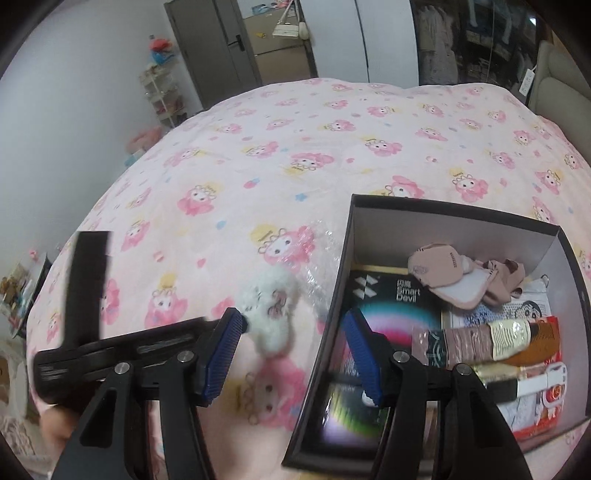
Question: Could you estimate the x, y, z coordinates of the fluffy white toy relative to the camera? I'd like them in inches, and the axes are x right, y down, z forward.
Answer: [-0.9, 1.9, 9.3]

